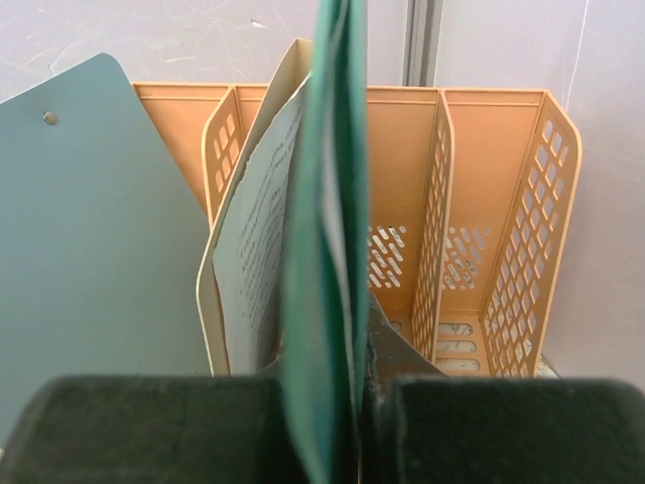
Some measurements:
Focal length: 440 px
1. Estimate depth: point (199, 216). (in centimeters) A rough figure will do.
About 39cm.
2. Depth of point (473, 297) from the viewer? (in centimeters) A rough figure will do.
About 48cm.
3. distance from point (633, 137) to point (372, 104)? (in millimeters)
About 192mm.
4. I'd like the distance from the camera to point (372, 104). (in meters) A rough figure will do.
About 0.35m.
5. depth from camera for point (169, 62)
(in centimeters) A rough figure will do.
About 47cm.
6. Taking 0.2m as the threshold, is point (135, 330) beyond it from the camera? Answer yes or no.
Yes.
